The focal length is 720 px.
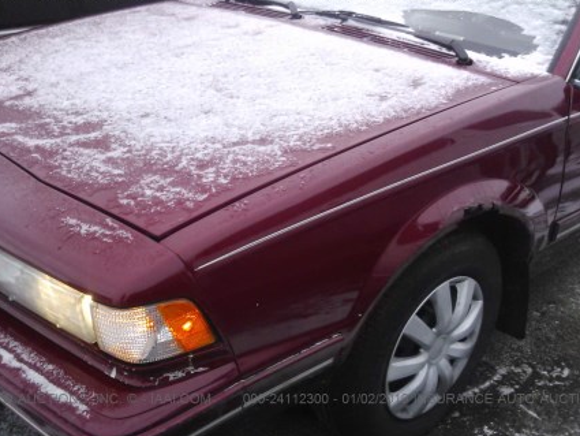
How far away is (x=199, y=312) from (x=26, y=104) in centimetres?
96

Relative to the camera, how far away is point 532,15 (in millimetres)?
2424

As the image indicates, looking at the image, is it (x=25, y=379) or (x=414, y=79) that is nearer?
(x=25, y=379)

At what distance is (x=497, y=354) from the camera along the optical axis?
271cm

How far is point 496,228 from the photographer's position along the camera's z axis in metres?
2.23

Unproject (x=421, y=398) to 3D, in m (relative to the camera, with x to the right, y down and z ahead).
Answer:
(0.39, 0.54, 2.16)

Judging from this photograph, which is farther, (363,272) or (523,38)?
(523,38)

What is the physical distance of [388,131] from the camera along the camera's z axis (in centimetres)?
187

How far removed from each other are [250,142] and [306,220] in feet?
0.99

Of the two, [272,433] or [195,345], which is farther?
[272,433]

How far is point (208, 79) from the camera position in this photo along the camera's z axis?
2185 millimetres

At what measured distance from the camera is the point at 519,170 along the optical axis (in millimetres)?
2159

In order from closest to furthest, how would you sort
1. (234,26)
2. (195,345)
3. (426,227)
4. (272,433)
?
(195,345)
(426,227)
(272,433)
(234,26)

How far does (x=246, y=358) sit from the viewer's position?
1603 mm

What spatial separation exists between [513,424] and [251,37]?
156 cm

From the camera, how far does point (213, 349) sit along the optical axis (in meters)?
1.56

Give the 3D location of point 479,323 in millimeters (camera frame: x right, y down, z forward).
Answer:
(586, 327, 2274)

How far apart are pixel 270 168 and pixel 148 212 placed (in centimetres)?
32

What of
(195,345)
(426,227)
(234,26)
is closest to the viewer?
(195,345)

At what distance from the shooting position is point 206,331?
1541 millimetres

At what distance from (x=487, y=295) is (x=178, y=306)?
114cm

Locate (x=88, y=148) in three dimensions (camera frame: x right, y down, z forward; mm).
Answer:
(-516, -178, 1802)

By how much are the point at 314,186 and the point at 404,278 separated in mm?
419
